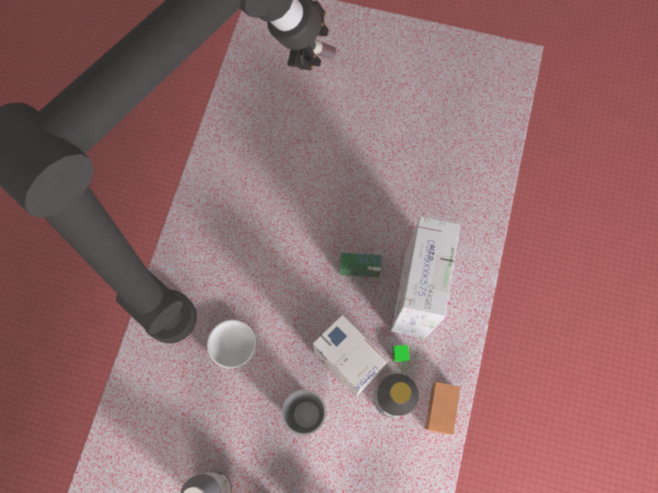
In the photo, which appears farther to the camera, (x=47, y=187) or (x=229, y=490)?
(x=229, y=490)

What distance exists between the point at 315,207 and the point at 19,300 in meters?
1.292

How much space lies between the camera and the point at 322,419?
3.269 ft

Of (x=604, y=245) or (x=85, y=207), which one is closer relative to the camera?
(x=85, y=207)

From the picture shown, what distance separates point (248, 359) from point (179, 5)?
63.7 centimetres

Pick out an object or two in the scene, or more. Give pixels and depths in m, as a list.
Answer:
- box (426, 278): 0.938 m
- block (400, 353): 1.092 m

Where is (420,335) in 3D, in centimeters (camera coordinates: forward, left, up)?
(110.4, -15.8, -15.4)

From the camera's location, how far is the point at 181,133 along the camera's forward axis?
2.195 metres

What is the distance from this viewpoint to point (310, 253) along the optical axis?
1.171 meters

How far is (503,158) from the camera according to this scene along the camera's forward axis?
1.221 m

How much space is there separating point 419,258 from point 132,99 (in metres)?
0.499

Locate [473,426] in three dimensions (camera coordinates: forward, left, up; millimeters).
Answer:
(1909, -429, -537)

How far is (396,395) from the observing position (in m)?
0.951

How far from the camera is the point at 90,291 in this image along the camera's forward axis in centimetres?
203.8

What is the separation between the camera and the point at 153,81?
602 millimetres

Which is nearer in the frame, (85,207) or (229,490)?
(85,207)

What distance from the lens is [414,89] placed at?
4.152 feet

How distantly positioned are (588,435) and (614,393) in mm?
155
